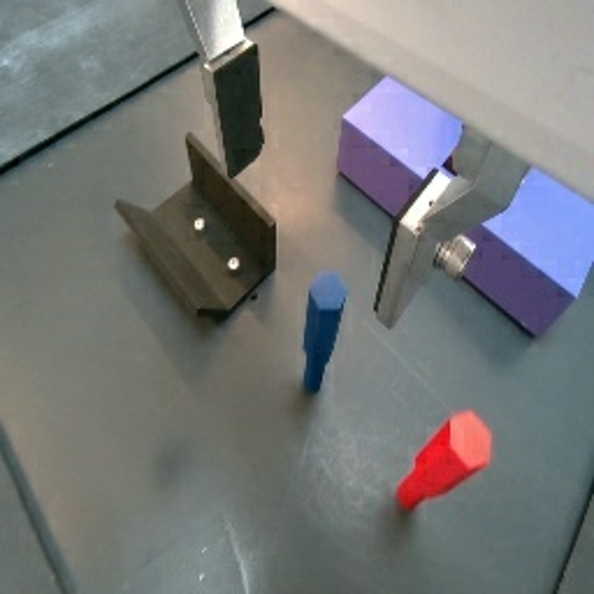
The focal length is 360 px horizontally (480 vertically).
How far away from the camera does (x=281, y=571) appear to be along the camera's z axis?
24.0 centimetres

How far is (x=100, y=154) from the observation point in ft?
1.32

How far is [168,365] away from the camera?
0.30 meters

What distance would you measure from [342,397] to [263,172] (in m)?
0.21

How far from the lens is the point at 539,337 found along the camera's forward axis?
12.63 inches

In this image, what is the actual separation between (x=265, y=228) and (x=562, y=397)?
0.883ft

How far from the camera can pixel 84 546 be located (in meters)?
0.24

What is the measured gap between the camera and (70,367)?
0.29 m

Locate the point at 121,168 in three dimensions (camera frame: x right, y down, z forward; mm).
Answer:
(-185, -106, 394)

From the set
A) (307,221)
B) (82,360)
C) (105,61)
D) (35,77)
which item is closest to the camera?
(82,360)

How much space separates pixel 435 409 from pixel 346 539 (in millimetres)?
105

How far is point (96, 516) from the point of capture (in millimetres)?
250

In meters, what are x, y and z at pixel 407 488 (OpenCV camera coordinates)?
(0.079, 0.097, 0.242)

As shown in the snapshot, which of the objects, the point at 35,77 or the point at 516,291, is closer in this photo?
the point at 516,291

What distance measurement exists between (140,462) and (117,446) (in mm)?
21

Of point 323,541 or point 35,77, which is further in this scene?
point 35,77

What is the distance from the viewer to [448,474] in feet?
0.61
